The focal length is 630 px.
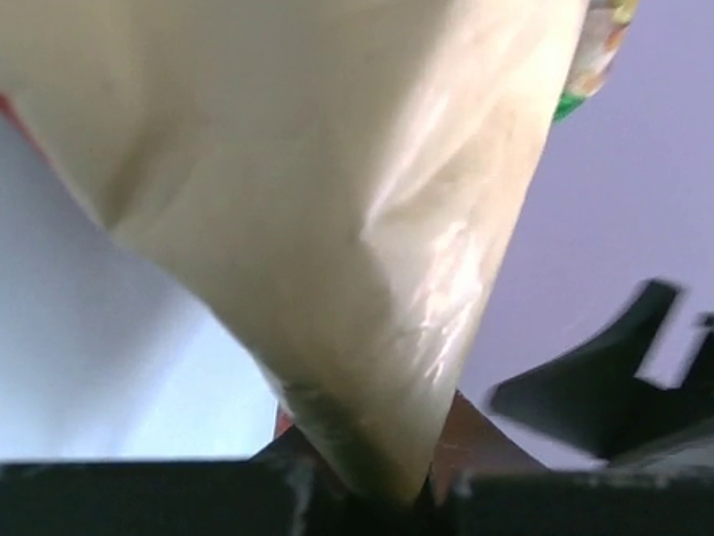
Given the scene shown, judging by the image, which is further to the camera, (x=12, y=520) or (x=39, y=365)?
(x=39, y=365)

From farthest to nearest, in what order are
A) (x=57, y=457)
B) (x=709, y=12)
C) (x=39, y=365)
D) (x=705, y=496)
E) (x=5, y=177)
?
(x=709, y=12), (x=57, y=457), (x=39, y=365), (x=5, y=177), (x=705, y=496)

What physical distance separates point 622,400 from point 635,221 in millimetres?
455

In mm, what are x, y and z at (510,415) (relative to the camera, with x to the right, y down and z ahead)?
(76, 72, 306)

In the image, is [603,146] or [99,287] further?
[603,146]

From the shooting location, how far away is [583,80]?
1.317 feet

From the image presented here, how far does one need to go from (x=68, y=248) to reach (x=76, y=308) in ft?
0.068

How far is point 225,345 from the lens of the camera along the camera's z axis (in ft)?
0.932

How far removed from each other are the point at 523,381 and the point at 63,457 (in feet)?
0.660

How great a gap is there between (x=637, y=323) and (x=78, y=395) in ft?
0.862

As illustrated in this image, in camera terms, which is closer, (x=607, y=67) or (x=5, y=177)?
(x=5, y=177)

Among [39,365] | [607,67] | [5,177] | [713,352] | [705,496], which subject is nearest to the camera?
[705,496]

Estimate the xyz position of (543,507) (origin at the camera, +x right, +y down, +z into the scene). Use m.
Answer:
(0.010, 0.012, 0.032)

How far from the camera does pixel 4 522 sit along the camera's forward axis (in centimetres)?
3.3

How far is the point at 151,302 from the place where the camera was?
0.717 feet

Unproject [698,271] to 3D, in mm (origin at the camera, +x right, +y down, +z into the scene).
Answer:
(395, 4, 701)

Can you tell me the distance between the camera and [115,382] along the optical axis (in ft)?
0.714

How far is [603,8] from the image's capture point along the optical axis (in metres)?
0.389

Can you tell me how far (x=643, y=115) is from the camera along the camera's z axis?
704 mm

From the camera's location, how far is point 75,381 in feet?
0.648

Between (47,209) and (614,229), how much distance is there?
68.2 centimetres

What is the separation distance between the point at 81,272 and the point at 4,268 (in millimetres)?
26

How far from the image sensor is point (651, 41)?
0.694 m
